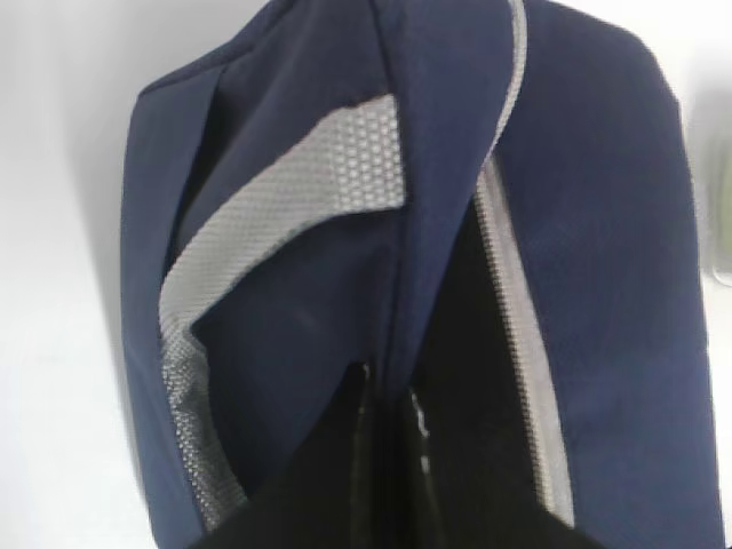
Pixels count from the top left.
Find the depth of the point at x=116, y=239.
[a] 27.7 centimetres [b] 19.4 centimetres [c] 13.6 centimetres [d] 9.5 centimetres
a

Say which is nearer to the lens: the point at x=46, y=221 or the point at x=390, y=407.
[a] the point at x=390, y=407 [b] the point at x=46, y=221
a

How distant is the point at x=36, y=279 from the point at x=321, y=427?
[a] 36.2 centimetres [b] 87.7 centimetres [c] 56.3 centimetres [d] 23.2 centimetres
d

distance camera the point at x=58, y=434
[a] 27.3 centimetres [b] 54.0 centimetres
a

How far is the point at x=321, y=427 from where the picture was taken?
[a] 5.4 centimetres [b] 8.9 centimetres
b

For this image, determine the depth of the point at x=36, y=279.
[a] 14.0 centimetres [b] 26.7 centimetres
b

